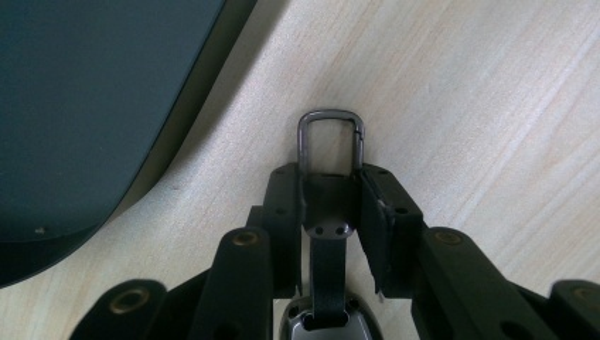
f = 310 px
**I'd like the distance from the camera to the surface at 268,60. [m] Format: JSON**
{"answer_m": 0.095}

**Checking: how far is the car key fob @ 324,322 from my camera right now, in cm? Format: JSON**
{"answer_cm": 9.4}

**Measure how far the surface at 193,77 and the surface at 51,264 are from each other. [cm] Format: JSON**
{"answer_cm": 6.3}

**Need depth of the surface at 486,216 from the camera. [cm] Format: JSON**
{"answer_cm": 11.1}

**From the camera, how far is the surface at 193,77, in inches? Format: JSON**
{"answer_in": 2.9}

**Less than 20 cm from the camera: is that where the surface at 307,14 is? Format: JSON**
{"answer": true}

